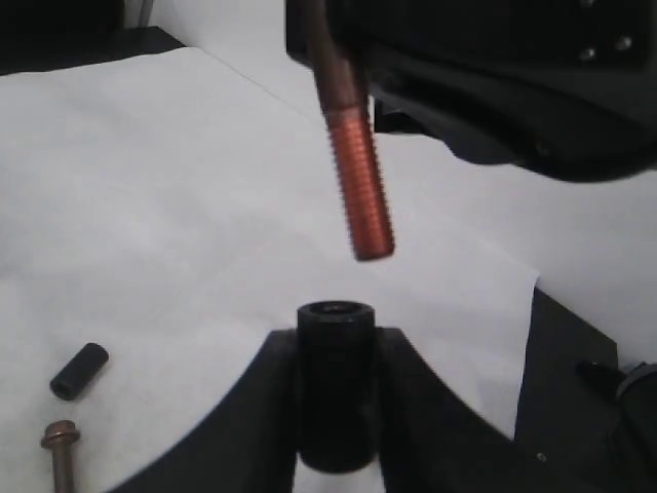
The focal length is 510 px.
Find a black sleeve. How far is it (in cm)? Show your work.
Location: (337, 325)
Edges: (336, 301), (336, 472)
Span in the image = 472 - 301 = 171 px
Real span ≈ 3.6 cm
Distance = focal length * real span / span in the image = 510 * 3.6 / 171 = 10.7 cm
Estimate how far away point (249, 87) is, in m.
0.740
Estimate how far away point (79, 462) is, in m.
0.292
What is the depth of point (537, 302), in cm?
63.7
